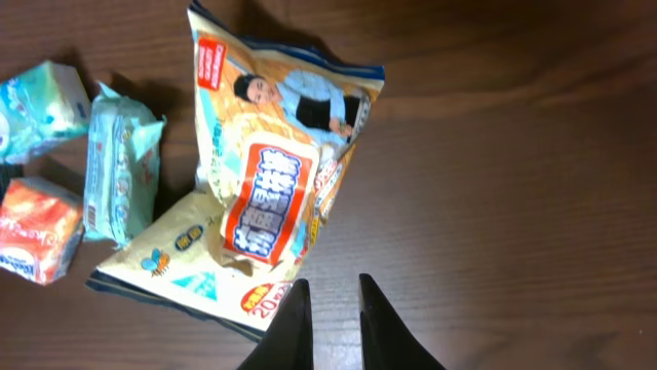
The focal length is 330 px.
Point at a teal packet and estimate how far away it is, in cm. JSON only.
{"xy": [126, 127], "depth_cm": 21.8}
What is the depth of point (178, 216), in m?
0.22
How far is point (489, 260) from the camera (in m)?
0.26
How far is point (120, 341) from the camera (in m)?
0.29
